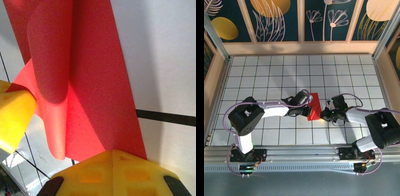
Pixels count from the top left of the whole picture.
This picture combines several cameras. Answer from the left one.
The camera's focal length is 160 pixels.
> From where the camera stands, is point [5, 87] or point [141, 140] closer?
point [141, 140]
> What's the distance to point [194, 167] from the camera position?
about 6.1cm
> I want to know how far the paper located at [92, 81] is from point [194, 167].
about 6.0cm
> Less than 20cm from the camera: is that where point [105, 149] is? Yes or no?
yes
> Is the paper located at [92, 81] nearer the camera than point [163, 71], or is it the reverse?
point [163, 71]
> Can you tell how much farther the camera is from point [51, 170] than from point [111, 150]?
about 9.0cm
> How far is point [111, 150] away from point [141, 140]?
about 2.2cm
